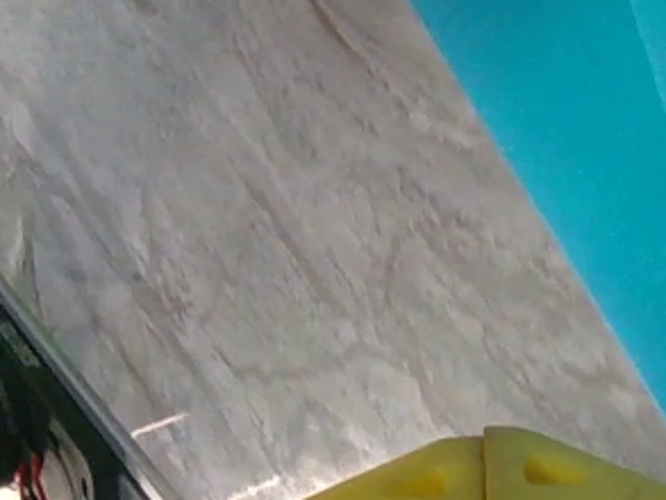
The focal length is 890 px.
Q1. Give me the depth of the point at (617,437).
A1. 14.2 centimeters

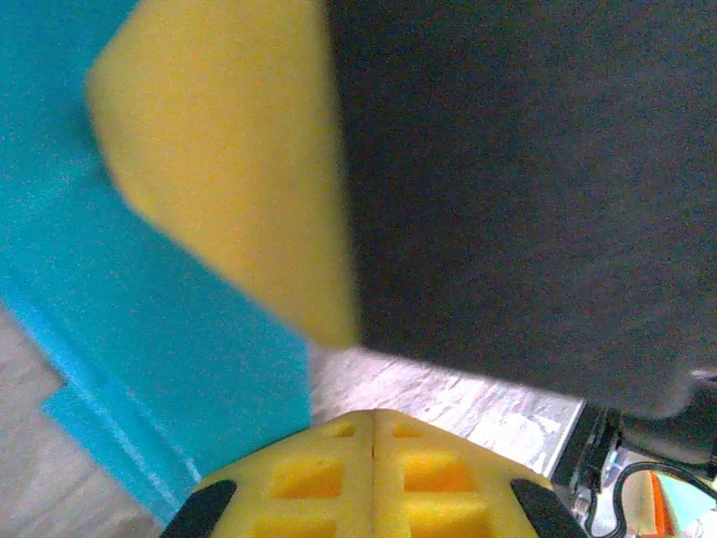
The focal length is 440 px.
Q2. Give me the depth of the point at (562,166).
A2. 3.1 centimeters

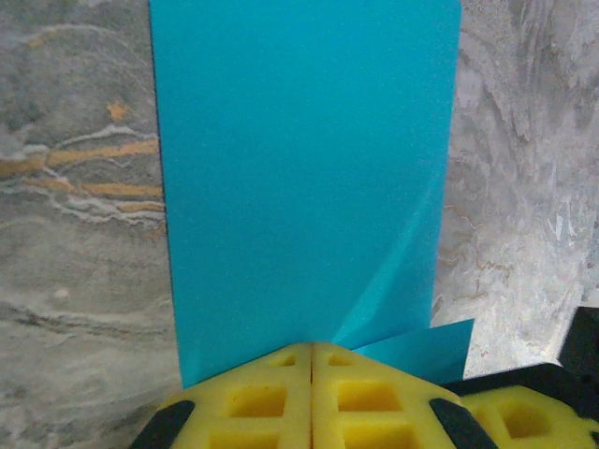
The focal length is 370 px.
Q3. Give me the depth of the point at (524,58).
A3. 18.6 centimeters

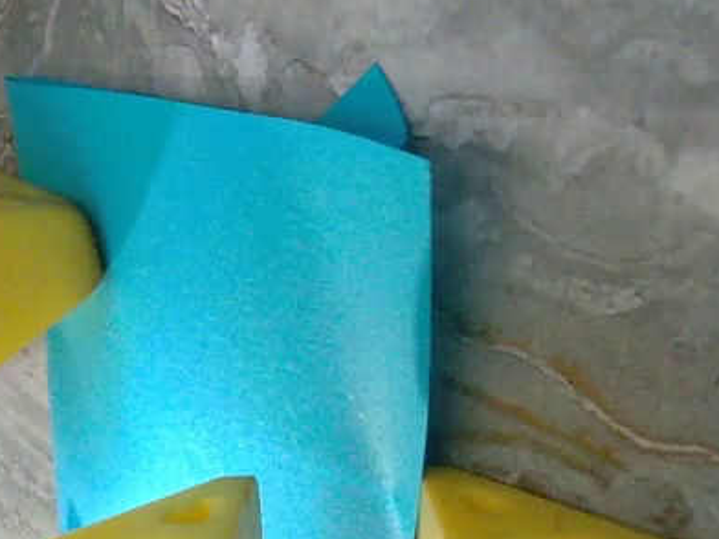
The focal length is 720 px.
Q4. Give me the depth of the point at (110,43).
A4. 11.0 centimeters

